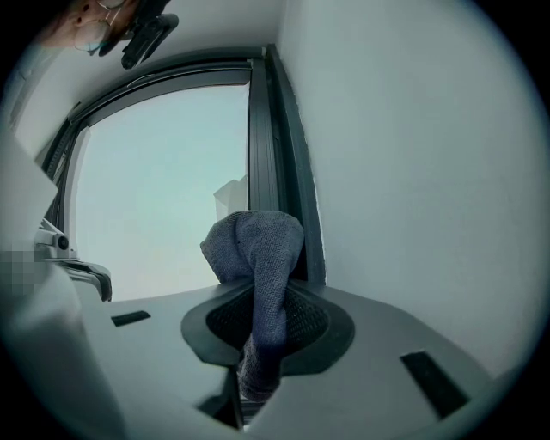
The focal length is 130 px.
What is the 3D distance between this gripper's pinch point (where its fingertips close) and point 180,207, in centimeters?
27.6

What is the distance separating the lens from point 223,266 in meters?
0.099

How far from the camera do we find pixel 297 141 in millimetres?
125

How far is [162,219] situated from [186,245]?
3.45 inches

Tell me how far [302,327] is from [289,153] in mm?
156

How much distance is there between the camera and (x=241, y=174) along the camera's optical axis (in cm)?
29.0

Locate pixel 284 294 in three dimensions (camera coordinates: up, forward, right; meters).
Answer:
(-0.062, 0.095, 0.008)

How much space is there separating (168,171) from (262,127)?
0.916 feet

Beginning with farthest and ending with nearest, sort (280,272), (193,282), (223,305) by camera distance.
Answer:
(193,282) → (280,272) → (223,305)

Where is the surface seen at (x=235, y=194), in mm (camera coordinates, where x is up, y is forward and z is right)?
(45, 248, -79)

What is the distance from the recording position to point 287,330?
0.090m

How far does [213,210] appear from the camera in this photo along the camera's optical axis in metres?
0.275

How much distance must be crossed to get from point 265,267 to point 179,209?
28.2cm

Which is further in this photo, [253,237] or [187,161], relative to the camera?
[187,161]

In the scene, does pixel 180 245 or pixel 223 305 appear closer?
pixel 223 305

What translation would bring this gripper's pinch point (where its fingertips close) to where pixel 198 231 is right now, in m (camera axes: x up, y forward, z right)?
(0.021, 0.160, -0.164)

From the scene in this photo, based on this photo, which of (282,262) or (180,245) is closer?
(282,262)

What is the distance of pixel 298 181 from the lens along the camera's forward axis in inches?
4.61

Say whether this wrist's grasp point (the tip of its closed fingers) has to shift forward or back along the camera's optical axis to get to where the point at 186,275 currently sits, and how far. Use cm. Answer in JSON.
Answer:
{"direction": "forward", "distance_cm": 14.9}

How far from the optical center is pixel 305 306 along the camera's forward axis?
73mm

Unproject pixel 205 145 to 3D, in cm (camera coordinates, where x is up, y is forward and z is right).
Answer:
(18.4, 28.6, -17.8)

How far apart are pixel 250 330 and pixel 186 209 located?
11.00 inches

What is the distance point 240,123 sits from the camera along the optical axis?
301 mm

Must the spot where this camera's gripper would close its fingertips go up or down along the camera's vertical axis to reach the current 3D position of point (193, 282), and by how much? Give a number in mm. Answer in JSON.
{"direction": "down", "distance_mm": 100}

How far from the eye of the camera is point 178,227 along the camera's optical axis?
0.260 m

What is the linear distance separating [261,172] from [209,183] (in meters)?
0.200

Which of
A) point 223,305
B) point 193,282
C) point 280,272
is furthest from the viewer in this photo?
point 193,282
